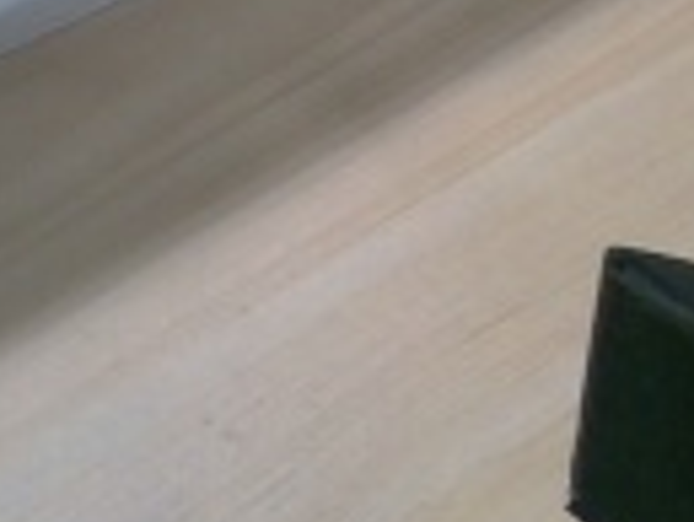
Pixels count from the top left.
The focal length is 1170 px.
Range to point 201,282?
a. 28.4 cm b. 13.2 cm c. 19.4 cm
c
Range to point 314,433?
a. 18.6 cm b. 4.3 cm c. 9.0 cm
a
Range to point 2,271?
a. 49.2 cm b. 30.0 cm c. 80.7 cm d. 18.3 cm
d
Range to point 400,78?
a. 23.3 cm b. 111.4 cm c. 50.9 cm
a
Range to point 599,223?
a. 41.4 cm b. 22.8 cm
b
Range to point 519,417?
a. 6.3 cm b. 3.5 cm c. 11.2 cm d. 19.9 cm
d
